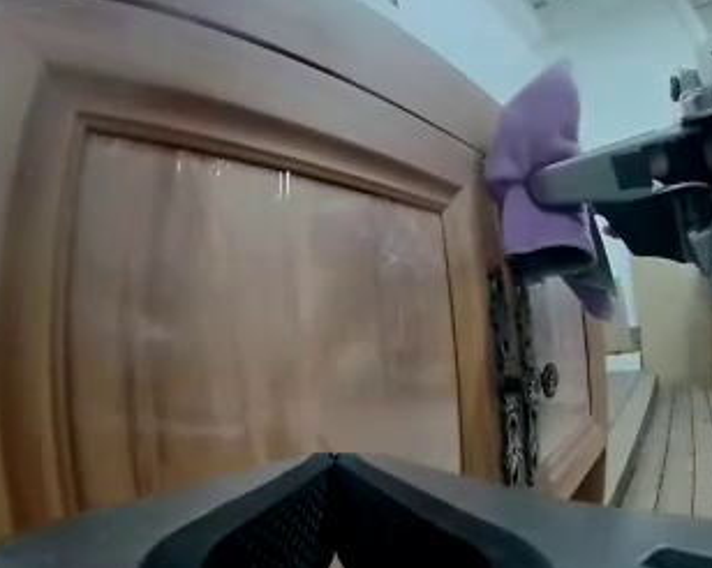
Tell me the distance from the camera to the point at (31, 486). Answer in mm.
58mm.
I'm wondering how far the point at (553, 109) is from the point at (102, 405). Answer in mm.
266mm.
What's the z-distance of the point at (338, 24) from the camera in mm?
158mm.
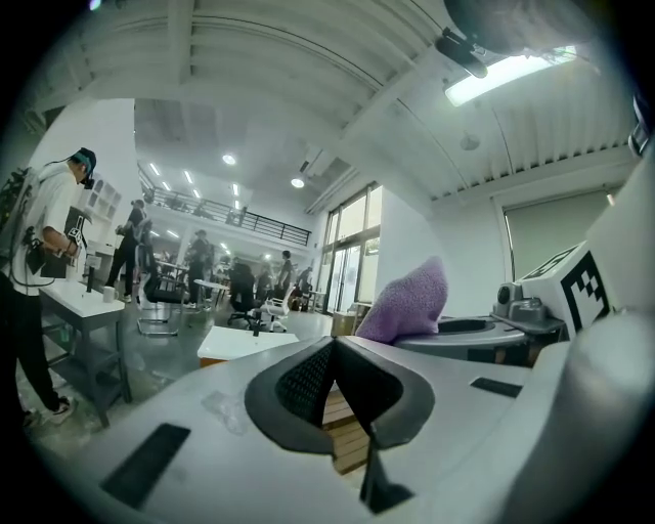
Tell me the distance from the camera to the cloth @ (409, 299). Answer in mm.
109mm.
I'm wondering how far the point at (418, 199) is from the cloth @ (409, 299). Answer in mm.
2613mm.
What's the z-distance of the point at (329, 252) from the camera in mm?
5795mm.
